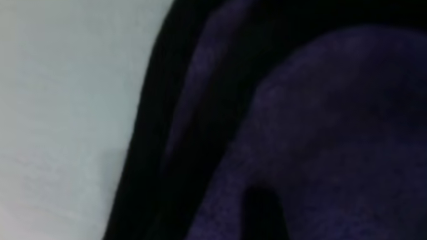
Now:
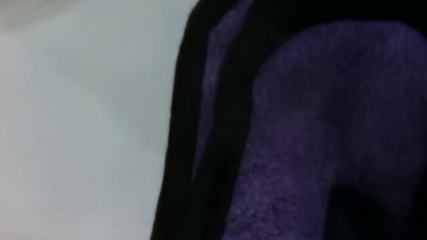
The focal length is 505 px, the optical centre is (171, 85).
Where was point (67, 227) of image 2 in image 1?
out of view
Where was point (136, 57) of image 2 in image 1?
out of view
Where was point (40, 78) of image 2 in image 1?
out of view
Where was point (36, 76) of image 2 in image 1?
out of view
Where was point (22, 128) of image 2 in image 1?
out of view
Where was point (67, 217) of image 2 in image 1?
out of view
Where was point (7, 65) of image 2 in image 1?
out of view
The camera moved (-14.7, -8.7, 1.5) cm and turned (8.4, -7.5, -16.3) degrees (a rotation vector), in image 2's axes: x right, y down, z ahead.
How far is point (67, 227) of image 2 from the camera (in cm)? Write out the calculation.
Same point in image 1: out of view, so can't triangulate
Depth ≈ 15.1 cm
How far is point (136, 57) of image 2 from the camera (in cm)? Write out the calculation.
Same point in image 1: out of view, so can't triangulate
Depth ≈ 13.6 cm
